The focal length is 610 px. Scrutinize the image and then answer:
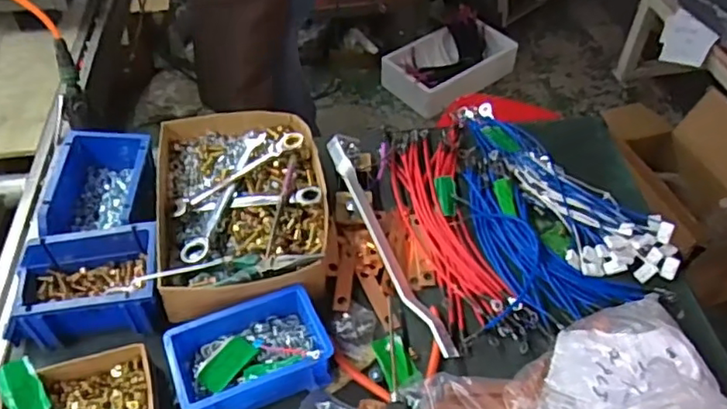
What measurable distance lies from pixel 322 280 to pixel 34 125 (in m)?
0.55

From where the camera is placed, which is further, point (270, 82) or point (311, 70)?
point (311, 70)

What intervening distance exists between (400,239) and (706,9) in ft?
4.63

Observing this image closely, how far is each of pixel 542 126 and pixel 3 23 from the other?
95.1 cm

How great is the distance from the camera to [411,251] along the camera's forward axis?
2.428 ft

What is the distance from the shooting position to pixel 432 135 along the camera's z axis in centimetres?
86.8

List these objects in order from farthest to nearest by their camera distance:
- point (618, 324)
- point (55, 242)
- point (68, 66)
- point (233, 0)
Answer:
point (233, 0)
point (68, 66)
point (55, 242)
point (618, 324)

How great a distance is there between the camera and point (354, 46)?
218.4 centimetres

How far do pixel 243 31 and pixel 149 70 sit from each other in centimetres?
107.1

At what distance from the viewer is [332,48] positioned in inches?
85.67

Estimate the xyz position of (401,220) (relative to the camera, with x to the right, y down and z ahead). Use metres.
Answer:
(0.048, 0.020, 0.768)

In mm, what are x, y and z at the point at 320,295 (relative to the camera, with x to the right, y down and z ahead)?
(-47, 100, 673)

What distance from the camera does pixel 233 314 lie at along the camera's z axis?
2.137ft

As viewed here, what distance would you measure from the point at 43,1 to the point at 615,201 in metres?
0.95

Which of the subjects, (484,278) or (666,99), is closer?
(484,278)

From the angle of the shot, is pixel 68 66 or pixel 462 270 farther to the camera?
pixel 68 66

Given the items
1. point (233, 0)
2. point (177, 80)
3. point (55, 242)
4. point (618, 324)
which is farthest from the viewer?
point (177, 80)

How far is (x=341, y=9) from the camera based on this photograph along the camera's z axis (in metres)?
2.07

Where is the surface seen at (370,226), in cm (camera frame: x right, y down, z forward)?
(0.8, 2.6, 72.8)

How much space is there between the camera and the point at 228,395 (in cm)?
56.2

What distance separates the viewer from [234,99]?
1285mm

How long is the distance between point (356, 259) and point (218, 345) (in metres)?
0.19

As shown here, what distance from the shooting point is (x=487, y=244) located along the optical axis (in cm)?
74.3
